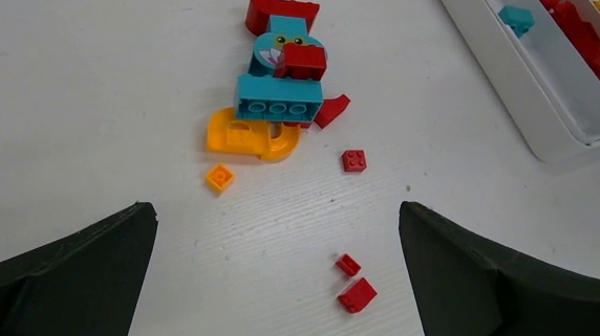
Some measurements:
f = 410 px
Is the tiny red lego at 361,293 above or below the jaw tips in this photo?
Below
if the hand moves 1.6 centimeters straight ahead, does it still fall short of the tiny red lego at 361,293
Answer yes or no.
Yes
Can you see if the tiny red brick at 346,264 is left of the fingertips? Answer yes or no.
No
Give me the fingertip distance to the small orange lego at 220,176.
About 16.0 centimeters
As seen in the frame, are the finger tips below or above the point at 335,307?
Above
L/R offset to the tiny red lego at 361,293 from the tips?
Right: 5.6 centimeters
